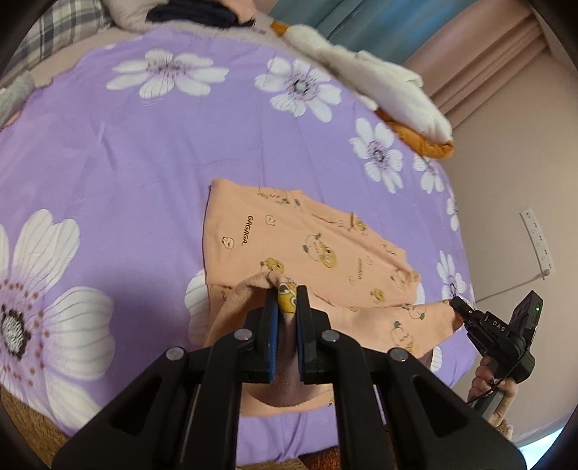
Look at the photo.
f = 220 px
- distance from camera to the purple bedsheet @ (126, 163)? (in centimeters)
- Around 18.9 centimeters.
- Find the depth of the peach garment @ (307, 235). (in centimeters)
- Around 28.0 centimeters.
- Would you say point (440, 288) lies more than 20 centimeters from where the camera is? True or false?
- True.
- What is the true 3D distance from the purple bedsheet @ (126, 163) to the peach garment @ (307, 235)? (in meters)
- Around 0.238 meters.
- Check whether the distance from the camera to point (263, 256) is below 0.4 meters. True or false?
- True.
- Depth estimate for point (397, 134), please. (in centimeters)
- Around 63.9 centimeters.
